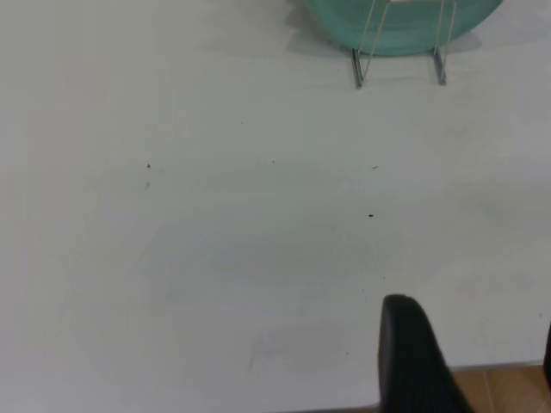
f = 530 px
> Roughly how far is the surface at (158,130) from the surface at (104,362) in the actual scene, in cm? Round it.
23
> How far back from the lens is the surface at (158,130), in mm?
523
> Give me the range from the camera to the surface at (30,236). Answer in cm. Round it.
47
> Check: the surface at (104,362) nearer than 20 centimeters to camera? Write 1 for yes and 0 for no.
0
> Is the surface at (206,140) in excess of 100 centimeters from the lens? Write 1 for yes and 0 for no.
0
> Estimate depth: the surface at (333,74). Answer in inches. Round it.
22
